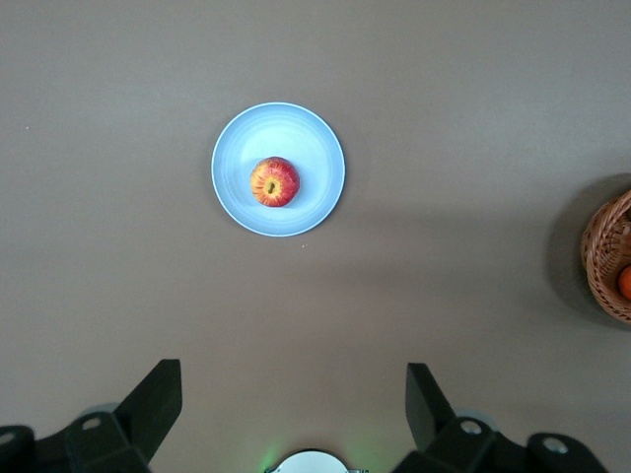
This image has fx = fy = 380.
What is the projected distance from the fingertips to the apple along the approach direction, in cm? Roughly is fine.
39
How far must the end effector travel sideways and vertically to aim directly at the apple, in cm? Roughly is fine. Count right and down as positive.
(-5, -11)
